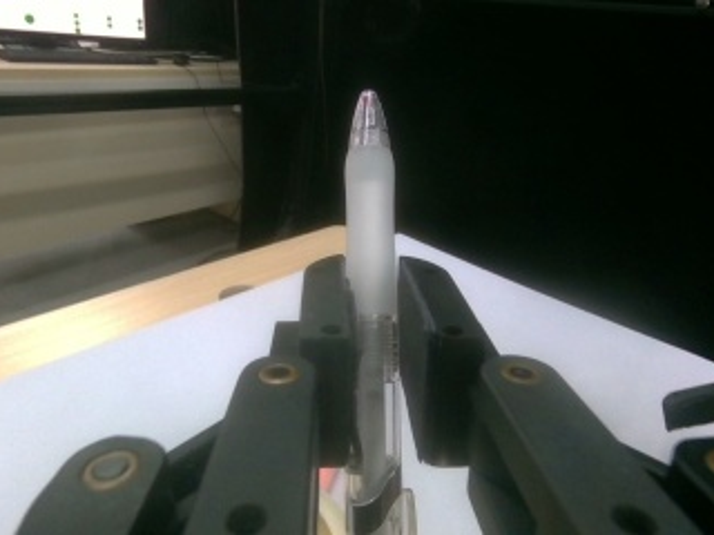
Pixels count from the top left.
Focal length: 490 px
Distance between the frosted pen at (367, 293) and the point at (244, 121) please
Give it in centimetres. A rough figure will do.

161 cm

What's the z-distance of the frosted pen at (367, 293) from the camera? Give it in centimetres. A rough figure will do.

9 cm

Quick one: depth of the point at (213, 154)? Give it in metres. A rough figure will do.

1.74 m

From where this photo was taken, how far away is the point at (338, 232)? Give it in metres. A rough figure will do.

0.70 m

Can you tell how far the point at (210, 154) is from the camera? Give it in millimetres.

1735 mm

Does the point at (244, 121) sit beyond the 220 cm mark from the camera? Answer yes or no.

no

